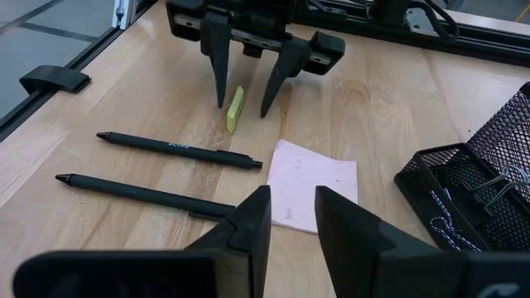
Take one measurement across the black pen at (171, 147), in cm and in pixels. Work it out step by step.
True size ≈ 14.6 cm
Opposite edges: (97, 134), (262, 164)
Apparent size = √((262 - 97)² + (164 - 134)²) = 168 px
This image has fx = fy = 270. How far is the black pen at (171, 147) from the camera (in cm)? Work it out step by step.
Distance from the camera = focal length · true size / apparent size = 270 · 14.6 / 168 = 23.5 cm
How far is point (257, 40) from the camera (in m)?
0.275
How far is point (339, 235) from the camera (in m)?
0.078
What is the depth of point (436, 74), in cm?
36.7
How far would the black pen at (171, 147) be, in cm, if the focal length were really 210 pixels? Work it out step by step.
Distance from the camera = focal length · true size / apparent size = 210 · 14.6 / 168 = 18.2 cm
